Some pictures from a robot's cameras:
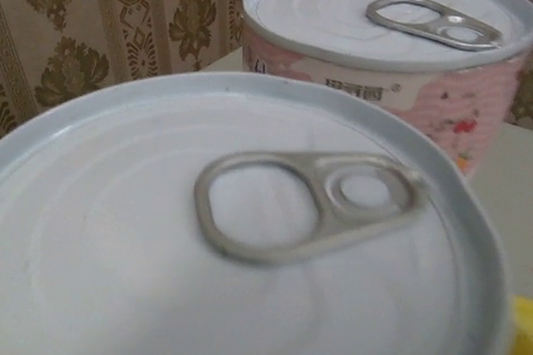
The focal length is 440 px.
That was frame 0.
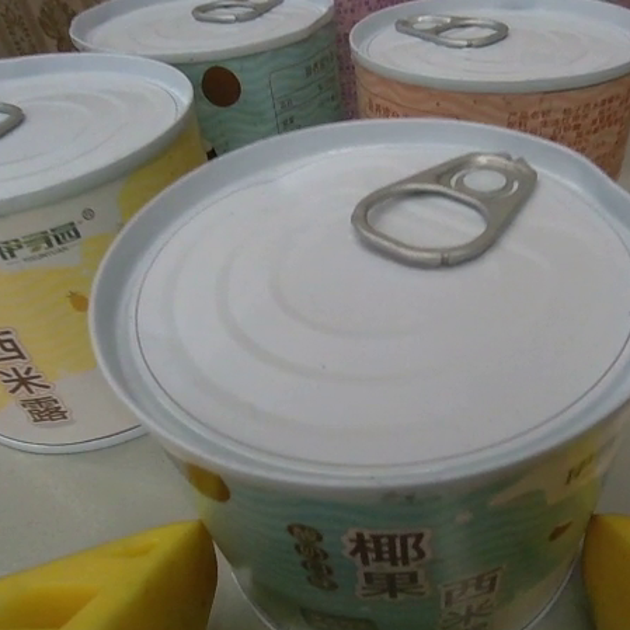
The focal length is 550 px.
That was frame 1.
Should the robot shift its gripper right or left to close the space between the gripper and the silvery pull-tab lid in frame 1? right
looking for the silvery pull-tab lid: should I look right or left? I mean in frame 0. right
